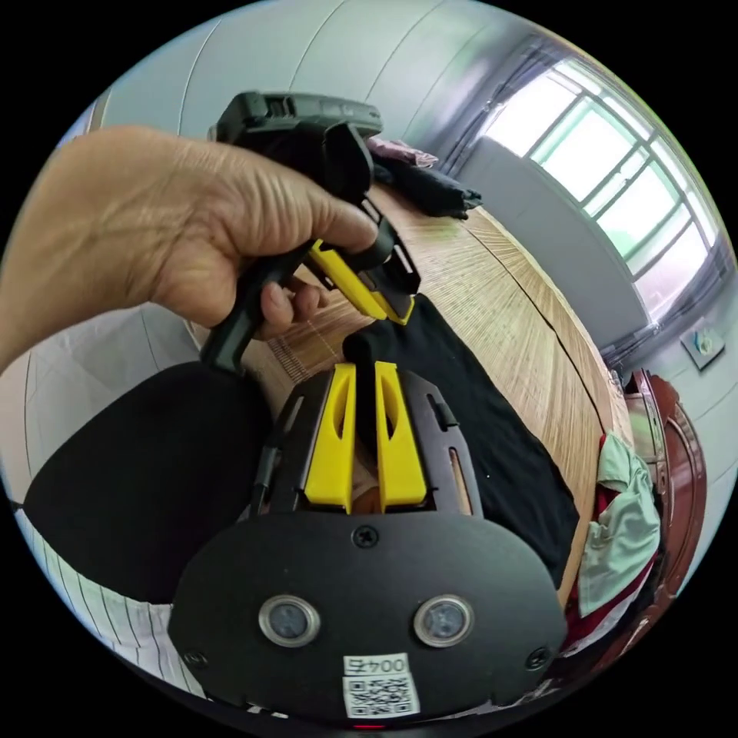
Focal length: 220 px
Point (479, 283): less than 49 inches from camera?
yes
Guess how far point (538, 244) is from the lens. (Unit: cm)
Somewhere near 185.1 centimetres.
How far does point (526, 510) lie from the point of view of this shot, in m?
Somewhere near 0.286 metres.
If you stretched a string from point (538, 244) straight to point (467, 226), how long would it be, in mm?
roughly 2058 millimetres
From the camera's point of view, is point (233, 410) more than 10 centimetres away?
yes
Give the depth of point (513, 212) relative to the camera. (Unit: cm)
Approximately 184.0 centimetres.
